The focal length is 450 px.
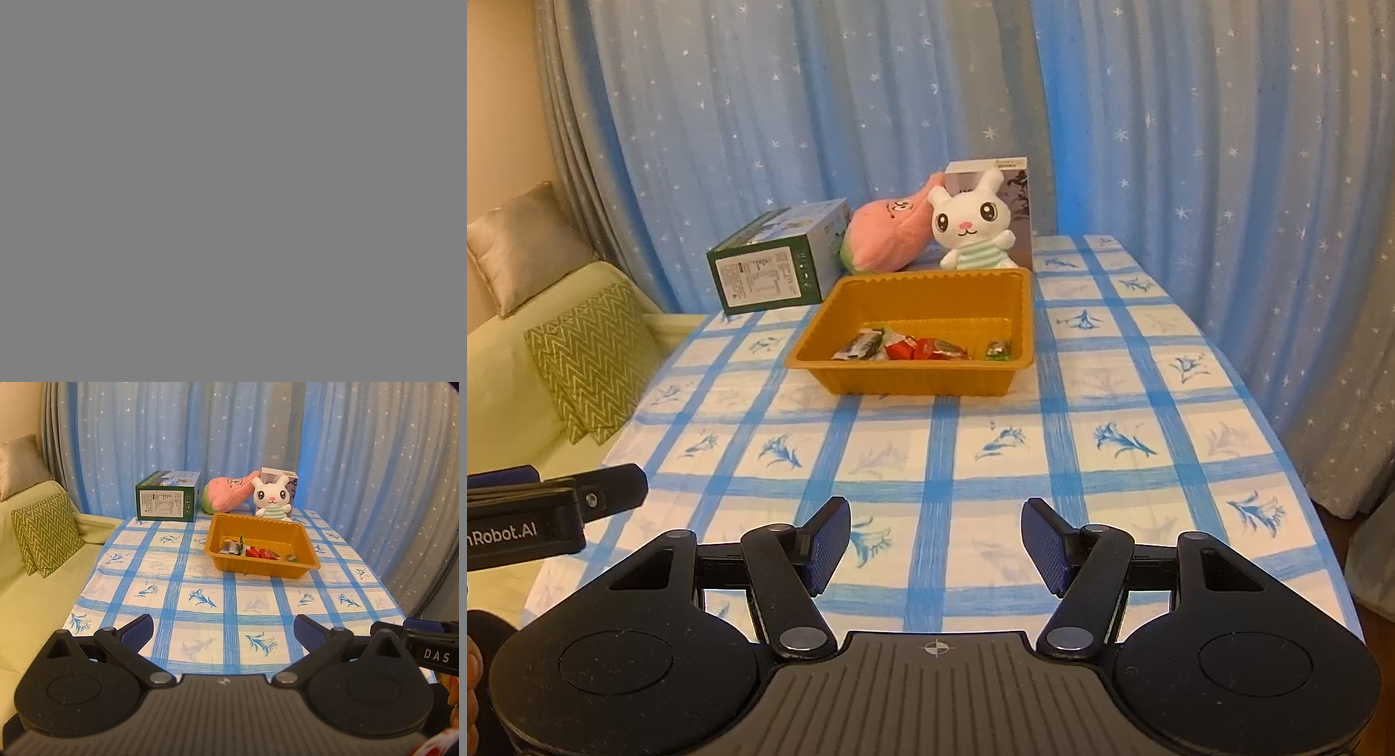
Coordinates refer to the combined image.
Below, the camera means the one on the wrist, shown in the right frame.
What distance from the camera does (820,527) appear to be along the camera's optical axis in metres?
0.100

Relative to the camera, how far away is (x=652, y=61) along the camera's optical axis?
91.7 cm

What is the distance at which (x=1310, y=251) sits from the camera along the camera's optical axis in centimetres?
72.9

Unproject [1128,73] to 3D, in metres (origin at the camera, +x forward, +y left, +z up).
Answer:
(0.680, -0.379, 0.599)

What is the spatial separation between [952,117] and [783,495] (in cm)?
83.4

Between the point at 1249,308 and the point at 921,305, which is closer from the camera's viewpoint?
the point at 921,305

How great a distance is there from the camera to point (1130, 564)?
0.077 m

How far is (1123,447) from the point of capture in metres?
0.420

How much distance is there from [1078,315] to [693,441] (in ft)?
1.797

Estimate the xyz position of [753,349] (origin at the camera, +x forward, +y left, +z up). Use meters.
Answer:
(0.679, 0.278, 0.046)

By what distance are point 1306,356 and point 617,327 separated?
196.2 centimetres

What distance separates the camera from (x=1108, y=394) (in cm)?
48.5

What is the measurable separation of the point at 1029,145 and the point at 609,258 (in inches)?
59.37

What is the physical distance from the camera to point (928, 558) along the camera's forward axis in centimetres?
35.3

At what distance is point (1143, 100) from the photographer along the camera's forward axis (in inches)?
27.12

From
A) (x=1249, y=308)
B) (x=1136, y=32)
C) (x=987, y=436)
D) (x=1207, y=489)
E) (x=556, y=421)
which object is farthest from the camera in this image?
(x=556, y=421)

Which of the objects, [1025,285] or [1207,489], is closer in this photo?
[1207,489]
